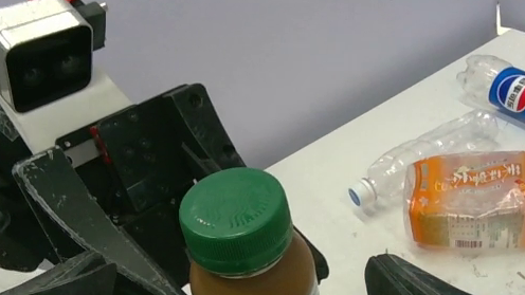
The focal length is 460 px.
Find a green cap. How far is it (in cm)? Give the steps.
Position in the image: (233, 208)
Edges: (184, 234), (288, 208)
Apparent size = √((288 − 184)² + (234 − 208)²) = 107 px
Actual size ≈ 3.7 cm
Depth = focal length × actual size / apparent size = 460 × 3.7 / 107 = 15.9 cm
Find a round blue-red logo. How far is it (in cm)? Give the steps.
Position in the image: (517, 89)
Edges: (507, 109), (524, 75)
Apparent size = √((524 − 507)² + (109 − 75)²) = 38 px
Actual size ≈ 4.7 cm
Depth = focal length × actual size / apparent size = 460 × 4.7 / 38 = 56.9 cm
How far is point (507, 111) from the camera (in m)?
0.623
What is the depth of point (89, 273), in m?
0.130
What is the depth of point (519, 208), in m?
0.454
